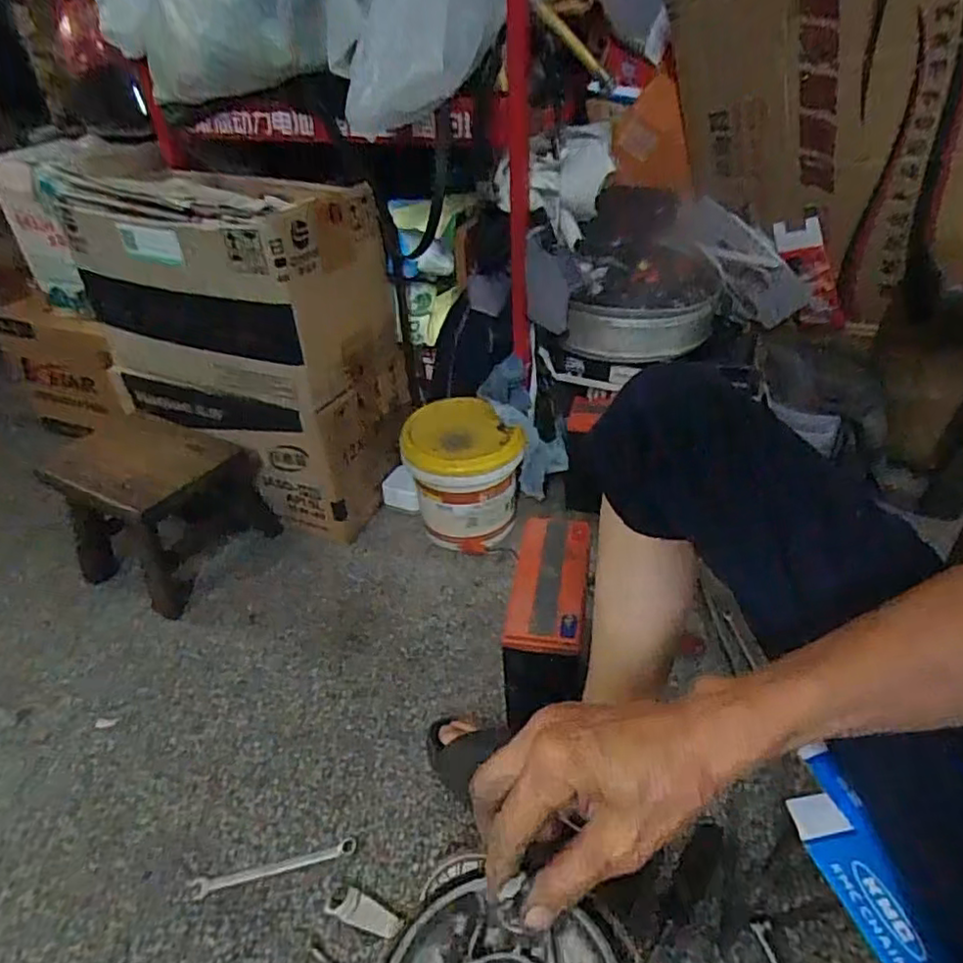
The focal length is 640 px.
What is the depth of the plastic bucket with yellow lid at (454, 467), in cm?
94.8
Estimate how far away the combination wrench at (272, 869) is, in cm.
61.3
